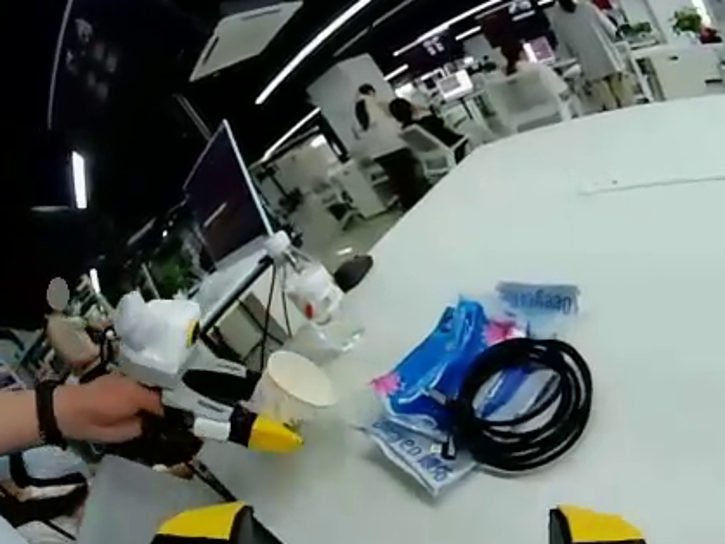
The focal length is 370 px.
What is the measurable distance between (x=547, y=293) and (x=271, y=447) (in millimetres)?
282

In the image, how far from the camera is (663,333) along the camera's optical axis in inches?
8.38

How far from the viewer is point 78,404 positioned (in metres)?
0.25

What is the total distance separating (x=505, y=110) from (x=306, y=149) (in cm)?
285.4

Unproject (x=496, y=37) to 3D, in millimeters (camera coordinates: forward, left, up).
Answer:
(2672, -1123, 2197)

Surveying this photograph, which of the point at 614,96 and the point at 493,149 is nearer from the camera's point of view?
the point at 493,149

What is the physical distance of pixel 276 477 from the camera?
33.9 cm

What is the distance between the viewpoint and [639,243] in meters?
0.32

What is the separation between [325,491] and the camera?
11.18 inches

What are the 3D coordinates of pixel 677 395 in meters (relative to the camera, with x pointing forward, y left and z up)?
(0.166, -0.208, -0.072)

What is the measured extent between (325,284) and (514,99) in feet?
8.32

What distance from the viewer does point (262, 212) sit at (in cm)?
60.7

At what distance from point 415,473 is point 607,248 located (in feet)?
1.03

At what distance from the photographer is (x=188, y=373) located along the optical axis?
0.33 m

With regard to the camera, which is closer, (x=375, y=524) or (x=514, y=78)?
(x=375, y=524)

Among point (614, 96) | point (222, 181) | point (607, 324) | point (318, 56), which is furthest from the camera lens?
point (318, 56)

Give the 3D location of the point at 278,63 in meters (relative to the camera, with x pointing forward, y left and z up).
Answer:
(3.997, 1.076, 2.663)

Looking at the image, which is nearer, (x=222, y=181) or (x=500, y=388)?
(x=500, y=388)

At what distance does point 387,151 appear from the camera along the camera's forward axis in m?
3.25

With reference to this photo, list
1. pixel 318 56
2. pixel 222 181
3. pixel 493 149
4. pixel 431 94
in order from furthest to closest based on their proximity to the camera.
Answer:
pixel 318 56 → pixel 431 94 → pixel 493 149 → pixel 222 181

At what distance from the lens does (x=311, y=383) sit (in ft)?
1.07

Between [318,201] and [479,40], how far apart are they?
2.77m

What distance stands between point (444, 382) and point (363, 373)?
154mm
